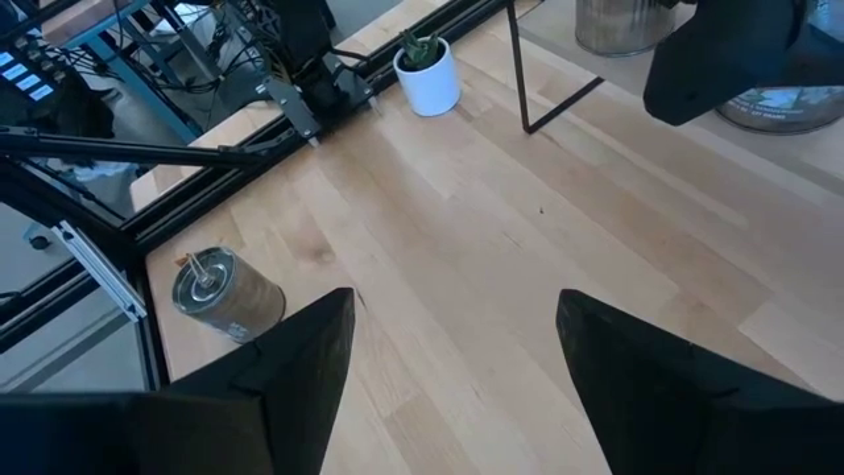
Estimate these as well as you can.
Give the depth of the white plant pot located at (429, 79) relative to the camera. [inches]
About 21.4 in.
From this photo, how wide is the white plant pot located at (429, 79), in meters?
Around 0.074 m, I'd say.
